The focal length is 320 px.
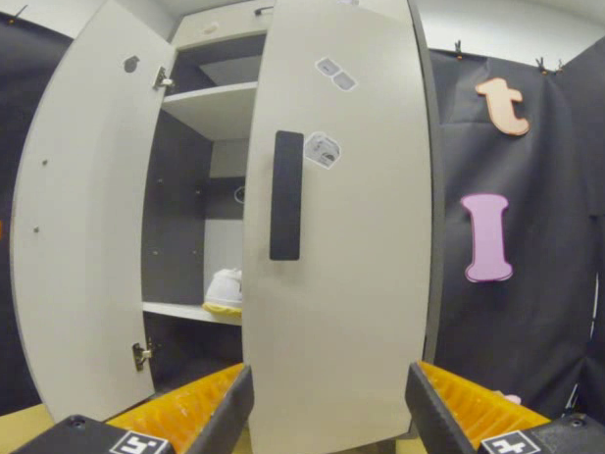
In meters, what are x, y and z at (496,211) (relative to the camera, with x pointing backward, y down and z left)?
(-0.842, -0.066, -0.601)

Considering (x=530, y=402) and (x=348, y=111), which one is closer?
(x=348, y=111)

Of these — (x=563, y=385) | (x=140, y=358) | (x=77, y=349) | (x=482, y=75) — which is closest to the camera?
(x=77, y=349)

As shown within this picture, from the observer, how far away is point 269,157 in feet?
1.164

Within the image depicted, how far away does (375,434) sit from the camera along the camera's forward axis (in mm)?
353

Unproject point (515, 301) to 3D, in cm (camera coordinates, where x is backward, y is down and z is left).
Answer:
(-77.9, 25.1, -65.5)

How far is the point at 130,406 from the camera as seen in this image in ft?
1.291

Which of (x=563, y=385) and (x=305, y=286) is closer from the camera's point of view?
(x=305, y=286)

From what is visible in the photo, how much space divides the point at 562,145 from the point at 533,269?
0.534 m

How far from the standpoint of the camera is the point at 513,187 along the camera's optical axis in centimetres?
83.5

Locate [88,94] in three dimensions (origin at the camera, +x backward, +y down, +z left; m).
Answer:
(-0.344, -0.228, 0.319)

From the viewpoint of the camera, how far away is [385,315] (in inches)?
14.72

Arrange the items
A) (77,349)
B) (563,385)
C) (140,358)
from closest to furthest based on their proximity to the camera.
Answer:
(77,349) → (140,358) → (563,385)

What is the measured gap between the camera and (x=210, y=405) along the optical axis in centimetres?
10.1

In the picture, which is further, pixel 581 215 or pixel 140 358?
pixel 581 215

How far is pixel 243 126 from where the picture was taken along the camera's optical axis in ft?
2.277

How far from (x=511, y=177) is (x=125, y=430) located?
109.5 centimetres

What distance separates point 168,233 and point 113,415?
0.409m

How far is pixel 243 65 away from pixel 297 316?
2.161 feet

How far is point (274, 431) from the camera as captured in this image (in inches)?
12.58

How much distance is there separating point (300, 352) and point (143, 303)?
1.045 ft

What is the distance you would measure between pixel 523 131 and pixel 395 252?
90.2 centimetres

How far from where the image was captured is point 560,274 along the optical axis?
0.740 m
